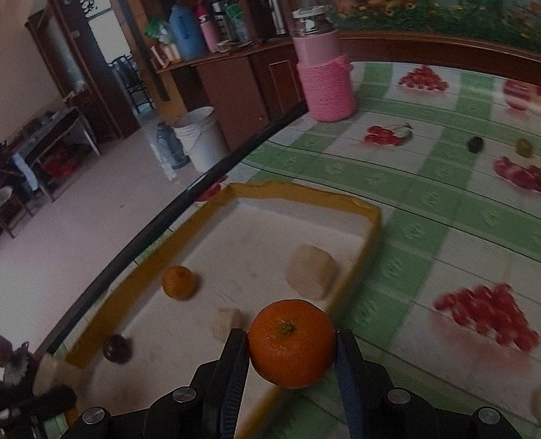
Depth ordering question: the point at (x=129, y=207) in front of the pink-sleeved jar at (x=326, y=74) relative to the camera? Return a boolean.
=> false
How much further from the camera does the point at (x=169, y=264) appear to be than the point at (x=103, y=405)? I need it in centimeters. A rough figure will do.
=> approximately 10 cm
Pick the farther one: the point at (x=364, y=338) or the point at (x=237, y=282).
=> the point at (x=237, y=282)
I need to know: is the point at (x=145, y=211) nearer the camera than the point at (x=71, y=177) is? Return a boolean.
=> true
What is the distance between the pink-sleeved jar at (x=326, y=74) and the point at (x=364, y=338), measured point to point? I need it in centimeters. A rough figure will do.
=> approximately 37 cm
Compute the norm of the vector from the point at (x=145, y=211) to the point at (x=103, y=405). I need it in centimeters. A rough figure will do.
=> approximately 189 cm
